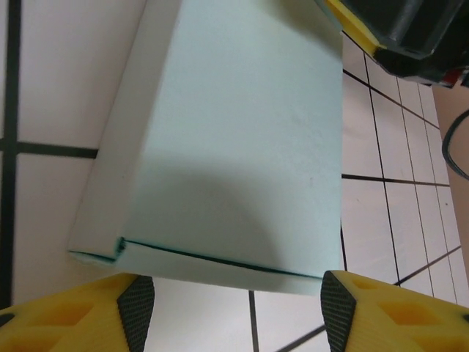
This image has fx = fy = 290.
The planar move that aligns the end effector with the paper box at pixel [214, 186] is 0.3 inches left and 1.3 inches up.
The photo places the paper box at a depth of 3.3 inches.
